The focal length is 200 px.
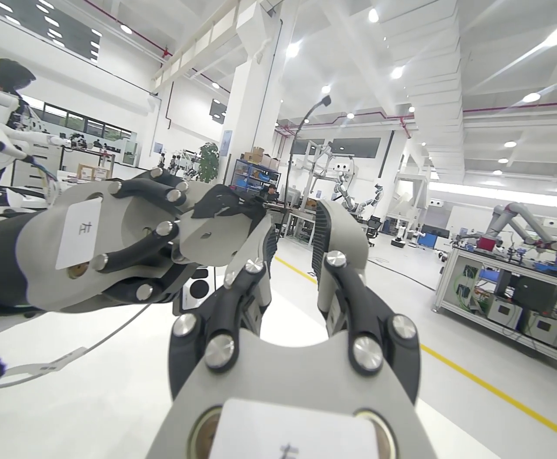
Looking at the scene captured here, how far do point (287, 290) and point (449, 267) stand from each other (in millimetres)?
2217

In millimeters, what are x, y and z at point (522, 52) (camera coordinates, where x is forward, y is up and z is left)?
(5237, 4458, -6235)

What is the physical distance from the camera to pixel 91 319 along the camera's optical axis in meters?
0.414

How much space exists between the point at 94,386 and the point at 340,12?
8652 millimetres

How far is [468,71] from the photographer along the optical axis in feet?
21.010

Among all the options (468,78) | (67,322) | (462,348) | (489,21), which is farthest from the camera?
(468,78)

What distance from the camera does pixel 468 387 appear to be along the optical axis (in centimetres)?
149.8

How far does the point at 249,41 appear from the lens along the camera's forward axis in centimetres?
553.4

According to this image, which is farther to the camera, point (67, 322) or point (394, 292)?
point (394, 292)

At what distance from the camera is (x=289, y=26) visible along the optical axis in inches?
226.06

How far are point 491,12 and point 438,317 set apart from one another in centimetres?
746.1

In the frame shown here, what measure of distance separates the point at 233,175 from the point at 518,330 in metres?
6.106

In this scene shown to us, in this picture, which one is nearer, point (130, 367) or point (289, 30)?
point (130, 367)

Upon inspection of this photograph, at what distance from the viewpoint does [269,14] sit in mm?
5521

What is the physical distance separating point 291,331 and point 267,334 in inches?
2.84

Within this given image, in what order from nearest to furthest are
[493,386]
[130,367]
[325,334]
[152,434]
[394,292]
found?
[152,434] < [130,367] < [325,334] < [493,386] < [394,292]

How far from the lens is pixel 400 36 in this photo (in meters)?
5.845

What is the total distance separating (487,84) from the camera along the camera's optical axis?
6498 mm

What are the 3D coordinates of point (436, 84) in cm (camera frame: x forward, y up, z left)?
(666.9, 449.8, -485.9)

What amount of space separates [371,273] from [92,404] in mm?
3975

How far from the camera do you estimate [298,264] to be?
3170 millimetres

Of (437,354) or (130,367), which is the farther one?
(437,354)

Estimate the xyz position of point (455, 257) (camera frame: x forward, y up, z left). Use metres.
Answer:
(2.575, -0.573, -2.133)
